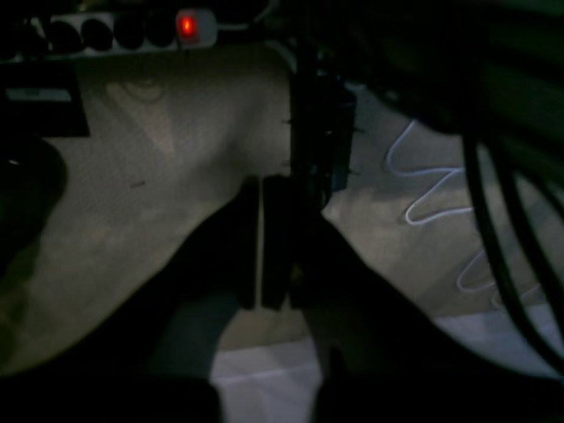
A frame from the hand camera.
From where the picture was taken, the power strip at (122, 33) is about 43cm away.
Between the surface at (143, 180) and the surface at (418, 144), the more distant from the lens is the surface at (418, 144).
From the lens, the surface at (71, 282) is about 81cm away.
